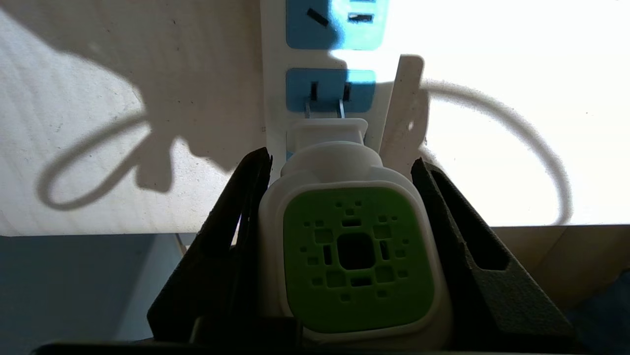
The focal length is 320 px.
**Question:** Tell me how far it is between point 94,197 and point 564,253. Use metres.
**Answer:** Approx. 1.63 metres.

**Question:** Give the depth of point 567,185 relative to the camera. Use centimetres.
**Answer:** Approx. 21 centimetres.

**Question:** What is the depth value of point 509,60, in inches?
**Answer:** Approx. 6 inches.

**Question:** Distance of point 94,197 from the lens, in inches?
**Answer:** Approx. 7 inches.

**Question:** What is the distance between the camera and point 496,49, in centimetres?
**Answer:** Approx. 14 centimetres.

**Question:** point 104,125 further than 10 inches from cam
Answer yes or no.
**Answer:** No.

